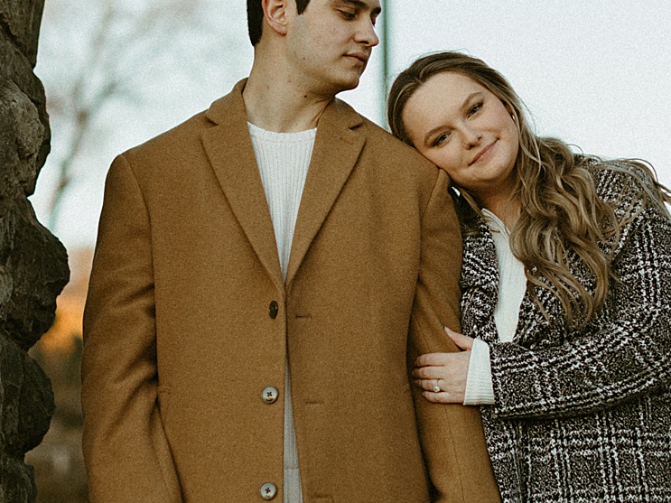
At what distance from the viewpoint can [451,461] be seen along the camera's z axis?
9.15 ft

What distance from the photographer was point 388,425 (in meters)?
2.76

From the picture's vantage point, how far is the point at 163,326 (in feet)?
9.22

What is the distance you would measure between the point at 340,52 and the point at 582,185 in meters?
0.55

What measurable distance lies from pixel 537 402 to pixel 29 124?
108 cm

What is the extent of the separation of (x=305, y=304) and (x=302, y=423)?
0.22m

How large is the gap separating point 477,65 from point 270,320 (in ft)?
2.50

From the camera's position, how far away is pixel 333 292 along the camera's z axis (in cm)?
280

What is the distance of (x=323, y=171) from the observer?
2.89 m

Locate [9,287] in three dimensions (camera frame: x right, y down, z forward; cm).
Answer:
(-60, 7, 282)

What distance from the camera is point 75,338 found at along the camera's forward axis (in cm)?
672

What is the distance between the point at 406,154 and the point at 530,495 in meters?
0.70

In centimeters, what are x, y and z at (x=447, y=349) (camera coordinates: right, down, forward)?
(21, 19, 289)

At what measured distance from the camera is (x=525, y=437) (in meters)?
2.84

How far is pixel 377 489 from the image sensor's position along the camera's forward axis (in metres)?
2.72

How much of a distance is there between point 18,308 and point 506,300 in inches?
36.8

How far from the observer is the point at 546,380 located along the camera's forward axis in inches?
109

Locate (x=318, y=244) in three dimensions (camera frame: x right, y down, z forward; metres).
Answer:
(-0.03, -0.01, 2.83)
